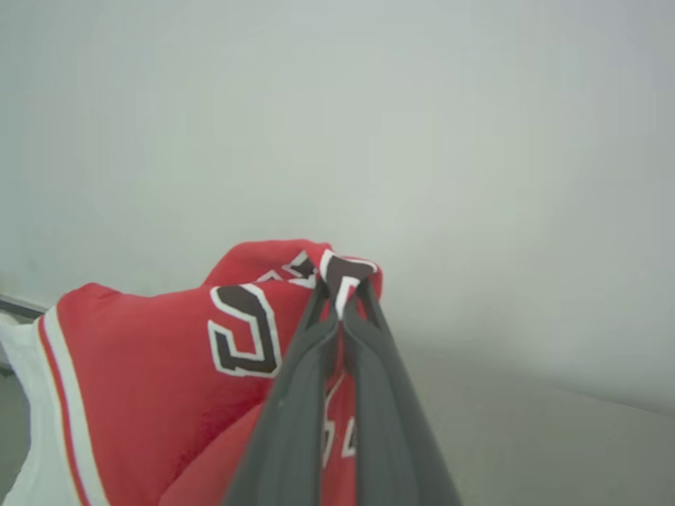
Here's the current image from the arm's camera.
Prompt: Is distance camera to the spot at pixel (328, 22) smaller than 0.2 m? Answer yes or no.
Response: No

Prompt: Is distance camera to the spot at pixel (566, 398) smaller than 1 m? Answer yes or no.
Response: Yes

Prompt: Is distance camera to the spot at pixel (610, 380) smaller than 0.9 m? Answer yes or no.
Response: Yes

Prompt: Is distance camera to the spot at pixel (553, 158) smaller than 1 m? Answer yes or no.
Response: Yes

Prompt: Is distance camera to the spot at pixel (507, 318) smaller than 0.3 m? Answer yes or no.
Response: No

Prompt: Is distance camera to the spot at pixel (572, 278) smaller than 1 m? Answer yes or no.
Response: Yes

